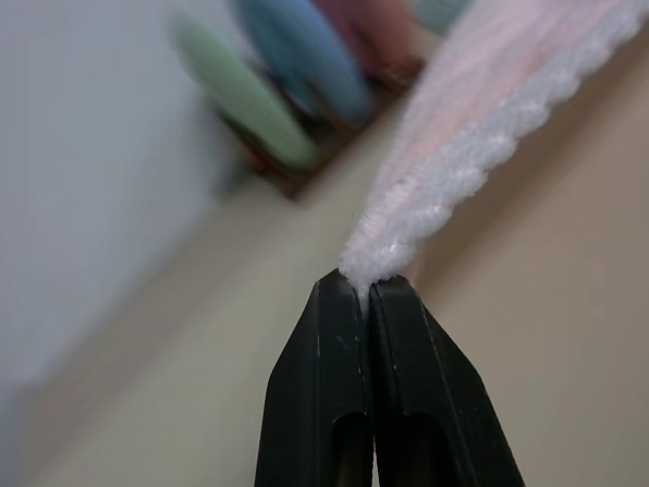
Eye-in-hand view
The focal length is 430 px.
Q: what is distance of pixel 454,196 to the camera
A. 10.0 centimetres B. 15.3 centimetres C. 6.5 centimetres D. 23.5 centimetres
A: A
